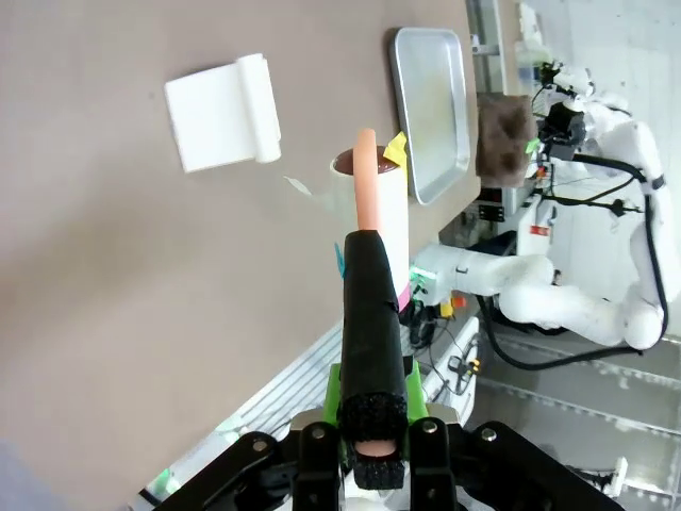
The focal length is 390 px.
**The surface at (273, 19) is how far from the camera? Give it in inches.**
17.2

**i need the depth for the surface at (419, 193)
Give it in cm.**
78.6

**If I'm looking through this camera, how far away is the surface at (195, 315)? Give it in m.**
0.445

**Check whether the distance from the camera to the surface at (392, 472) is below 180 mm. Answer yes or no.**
yes

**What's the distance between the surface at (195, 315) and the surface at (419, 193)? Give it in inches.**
20.7

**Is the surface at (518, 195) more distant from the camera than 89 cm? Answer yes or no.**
yes

